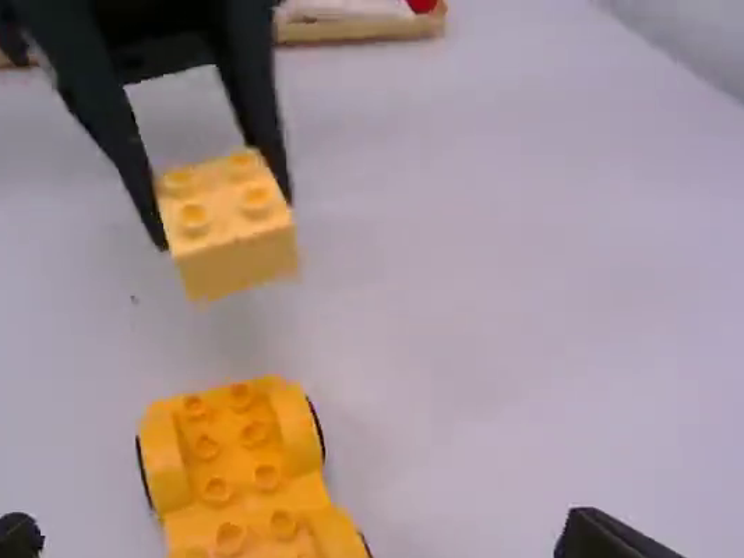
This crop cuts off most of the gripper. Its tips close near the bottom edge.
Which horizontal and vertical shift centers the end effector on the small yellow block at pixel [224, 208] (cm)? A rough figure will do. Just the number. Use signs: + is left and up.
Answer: [+2, +4]
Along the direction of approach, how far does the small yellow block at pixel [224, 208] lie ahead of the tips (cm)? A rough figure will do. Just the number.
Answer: 7
